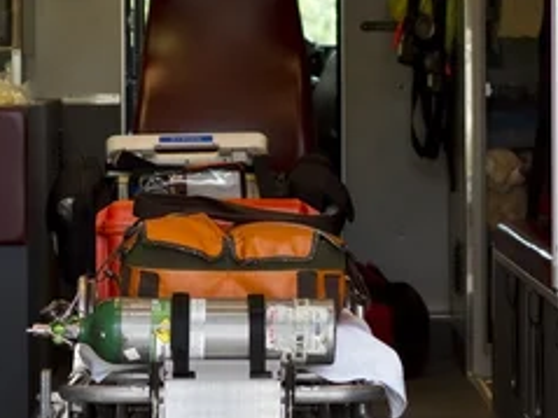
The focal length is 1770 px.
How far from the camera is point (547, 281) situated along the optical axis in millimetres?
4462

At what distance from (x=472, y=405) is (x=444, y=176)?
5.22ft

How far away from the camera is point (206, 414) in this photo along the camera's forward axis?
12.9 ft

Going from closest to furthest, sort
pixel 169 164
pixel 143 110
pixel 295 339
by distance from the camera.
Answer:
pixel 295 339 → pixel 169 164 → pixel 143 110

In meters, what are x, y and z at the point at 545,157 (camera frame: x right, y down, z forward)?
(0.87, -0.17, 5.84)

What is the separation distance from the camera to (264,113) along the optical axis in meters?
6.35

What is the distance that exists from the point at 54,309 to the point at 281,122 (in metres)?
1.96

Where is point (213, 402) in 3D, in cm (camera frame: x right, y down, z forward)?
(-14, 43, 394)

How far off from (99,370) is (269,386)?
458 millimetres

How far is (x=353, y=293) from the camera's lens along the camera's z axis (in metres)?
4.69

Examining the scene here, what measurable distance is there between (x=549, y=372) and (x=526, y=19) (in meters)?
2.31

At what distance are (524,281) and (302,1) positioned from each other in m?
2.78

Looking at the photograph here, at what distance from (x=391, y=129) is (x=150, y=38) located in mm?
1258

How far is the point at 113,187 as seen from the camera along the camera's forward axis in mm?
5362

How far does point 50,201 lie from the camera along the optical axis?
207 inches

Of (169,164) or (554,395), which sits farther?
(169,164)

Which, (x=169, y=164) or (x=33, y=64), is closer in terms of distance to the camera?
(x=169, y=164)

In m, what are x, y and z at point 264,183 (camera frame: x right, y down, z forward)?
(-0.04, -0.08, 5.24)

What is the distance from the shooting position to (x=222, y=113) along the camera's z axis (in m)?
6.35

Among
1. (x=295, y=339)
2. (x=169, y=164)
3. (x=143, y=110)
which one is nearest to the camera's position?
(x=295, y=339)

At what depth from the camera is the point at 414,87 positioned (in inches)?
282

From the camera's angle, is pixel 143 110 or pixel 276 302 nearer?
pixel 276 302

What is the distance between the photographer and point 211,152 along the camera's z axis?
5498mm
